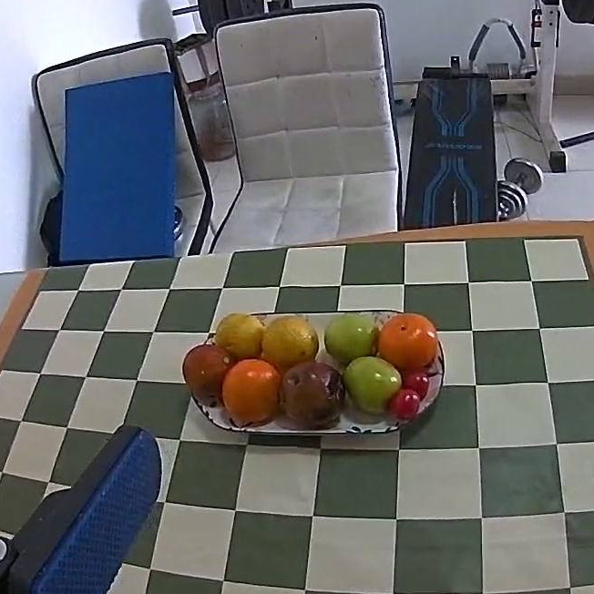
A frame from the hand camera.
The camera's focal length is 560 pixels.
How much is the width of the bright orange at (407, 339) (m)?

0.062 m

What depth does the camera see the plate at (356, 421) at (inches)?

21.7 in

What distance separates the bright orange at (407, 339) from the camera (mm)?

563 mm

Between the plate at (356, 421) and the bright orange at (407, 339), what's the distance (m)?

0.098 m

